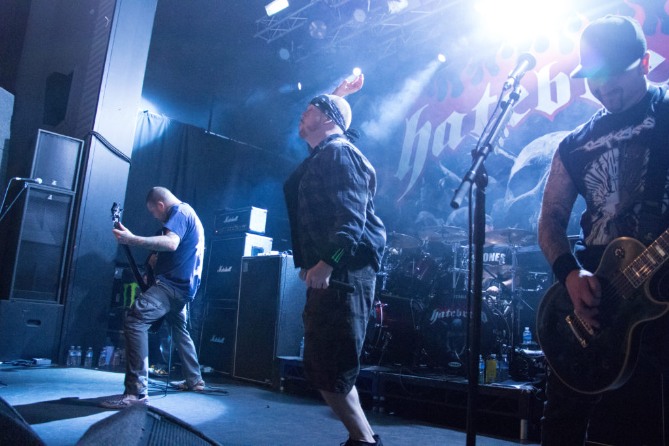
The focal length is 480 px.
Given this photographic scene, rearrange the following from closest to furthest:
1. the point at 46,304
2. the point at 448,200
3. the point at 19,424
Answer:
the point at 19,424 < the point at 46,304 < the point at 448,200

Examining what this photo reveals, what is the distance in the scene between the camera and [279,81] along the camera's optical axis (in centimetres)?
942

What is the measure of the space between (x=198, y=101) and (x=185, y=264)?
5.30m

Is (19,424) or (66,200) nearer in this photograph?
(19,424)

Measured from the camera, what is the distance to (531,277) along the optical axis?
559 centimetres

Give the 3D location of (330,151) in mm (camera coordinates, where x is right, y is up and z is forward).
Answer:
(-19, 327, 2176)

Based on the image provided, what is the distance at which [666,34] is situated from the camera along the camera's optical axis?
5.23 meters

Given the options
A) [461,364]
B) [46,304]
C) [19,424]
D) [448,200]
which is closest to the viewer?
[19,424]

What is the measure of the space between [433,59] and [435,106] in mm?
907

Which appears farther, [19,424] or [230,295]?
[230,295]

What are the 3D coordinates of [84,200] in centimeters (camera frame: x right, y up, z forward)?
(-329, 29, 630)

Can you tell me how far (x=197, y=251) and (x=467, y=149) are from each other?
4394mm

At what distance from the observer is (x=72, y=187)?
6254mm

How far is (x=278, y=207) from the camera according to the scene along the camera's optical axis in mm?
9500

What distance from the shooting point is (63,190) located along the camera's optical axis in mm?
6094

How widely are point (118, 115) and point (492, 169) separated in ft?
17.4

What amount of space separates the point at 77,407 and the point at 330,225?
274 centimetres

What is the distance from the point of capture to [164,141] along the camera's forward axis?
8.20m

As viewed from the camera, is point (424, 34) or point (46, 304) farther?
point (424, 34)

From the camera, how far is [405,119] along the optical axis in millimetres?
8102

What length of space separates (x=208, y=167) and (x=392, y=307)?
15.7ft

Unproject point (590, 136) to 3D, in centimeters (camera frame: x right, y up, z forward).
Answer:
(100, 34, 187)

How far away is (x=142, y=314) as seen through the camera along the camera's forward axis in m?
3.98
